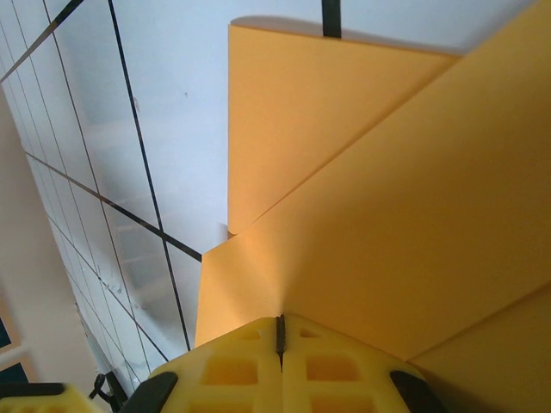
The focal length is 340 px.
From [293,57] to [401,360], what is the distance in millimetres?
62

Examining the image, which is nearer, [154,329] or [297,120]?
[297,120]

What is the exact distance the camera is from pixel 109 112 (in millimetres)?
156

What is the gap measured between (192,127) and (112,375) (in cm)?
53.9

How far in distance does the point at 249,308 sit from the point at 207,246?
27 millimetres

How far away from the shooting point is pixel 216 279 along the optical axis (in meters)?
0.116

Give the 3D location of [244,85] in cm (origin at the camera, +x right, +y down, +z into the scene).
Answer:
(-0.7, -2.8, 7.6)

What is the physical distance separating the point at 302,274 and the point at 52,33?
8.22 inches

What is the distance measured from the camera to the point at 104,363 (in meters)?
0.557

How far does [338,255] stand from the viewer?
70 mm

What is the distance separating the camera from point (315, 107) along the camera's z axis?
0.208 ft

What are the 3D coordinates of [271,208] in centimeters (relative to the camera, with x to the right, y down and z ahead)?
(-0.1, 0.0, 8.2)

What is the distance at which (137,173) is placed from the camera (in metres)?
0.152

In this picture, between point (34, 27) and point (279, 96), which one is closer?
point (279, 96)

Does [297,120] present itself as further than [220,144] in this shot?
No

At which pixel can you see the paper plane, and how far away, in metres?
(388,216), 0.058 metres

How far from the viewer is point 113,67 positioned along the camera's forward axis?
5.36 inches

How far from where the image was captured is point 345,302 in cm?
7.2
